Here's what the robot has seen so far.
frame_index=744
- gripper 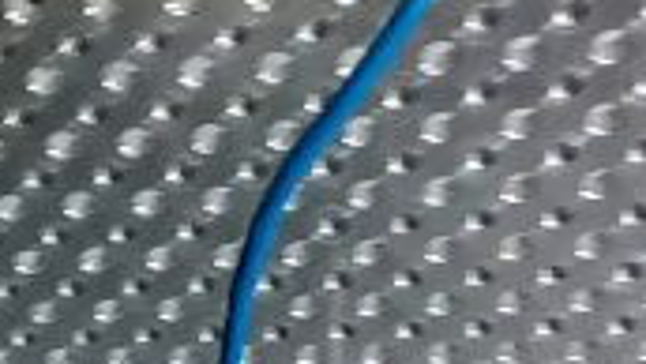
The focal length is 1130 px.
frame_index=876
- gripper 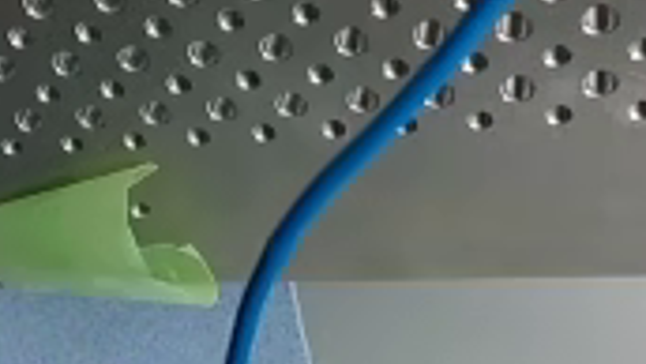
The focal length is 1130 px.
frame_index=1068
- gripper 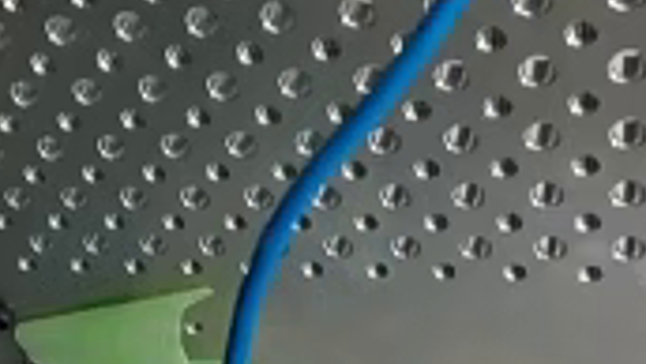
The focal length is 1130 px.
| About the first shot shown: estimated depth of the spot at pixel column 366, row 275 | 32.4 centimeters |
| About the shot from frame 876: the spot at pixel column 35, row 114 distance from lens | 33.7 centimeters |
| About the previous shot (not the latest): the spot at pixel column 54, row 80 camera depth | 32.1 centimeters |
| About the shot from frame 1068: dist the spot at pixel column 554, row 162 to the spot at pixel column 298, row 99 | 6.8 centimeters |
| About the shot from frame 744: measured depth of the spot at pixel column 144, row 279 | 32.8 centimeters |
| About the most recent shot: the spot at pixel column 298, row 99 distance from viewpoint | 30.1 centimeters |
